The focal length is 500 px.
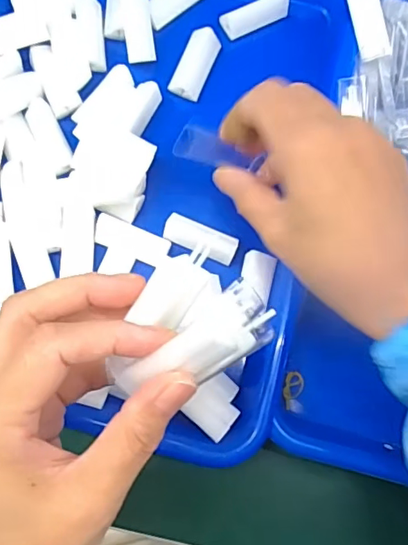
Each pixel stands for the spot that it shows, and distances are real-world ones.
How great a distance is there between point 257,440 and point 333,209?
133mm

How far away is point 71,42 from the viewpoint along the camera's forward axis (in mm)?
323

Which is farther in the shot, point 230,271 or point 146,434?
point 230,271

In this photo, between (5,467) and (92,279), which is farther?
(92,279)

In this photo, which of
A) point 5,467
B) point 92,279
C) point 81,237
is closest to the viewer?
point 5,467

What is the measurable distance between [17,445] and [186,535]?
0.488 ft

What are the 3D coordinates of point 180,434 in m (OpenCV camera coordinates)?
(-0.013, 0.088, 0.273)

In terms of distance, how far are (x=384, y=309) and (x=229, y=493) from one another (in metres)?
0.154

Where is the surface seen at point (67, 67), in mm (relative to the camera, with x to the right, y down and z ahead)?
(-87, -131, 322)

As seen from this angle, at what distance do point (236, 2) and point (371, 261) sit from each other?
23.1 cm

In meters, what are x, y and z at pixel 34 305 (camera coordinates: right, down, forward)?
(-0.069, 0.014, 0.204)

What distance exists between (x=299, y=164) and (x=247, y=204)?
0.046 m

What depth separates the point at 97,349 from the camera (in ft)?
0.619

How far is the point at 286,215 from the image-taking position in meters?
0.240

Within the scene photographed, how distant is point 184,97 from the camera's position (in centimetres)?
33.4

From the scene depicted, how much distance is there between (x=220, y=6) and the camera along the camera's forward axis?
0.351 meters

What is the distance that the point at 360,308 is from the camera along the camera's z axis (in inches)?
8.84

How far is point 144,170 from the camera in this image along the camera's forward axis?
30.9cm

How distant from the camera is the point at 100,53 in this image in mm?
332

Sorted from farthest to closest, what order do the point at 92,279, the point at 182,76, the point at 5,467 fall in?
the point at 182,76 > the point at 92,279 > the point at 5,467

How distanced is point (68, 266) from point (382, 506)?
0.238 m

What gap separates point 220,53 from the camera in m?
0.344

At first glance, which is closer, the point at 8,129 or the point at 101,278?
the point at 101,278
